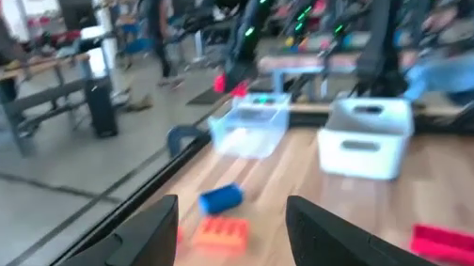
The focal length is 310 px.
To shift the view from the blue block at [221, 198] toward the red block at [449, 245], should the camera pan left or right?
=> right
Which way in the image would the red block at [449, 245] need to slide to cover the blue block at [221, 198], right or left?
=> left
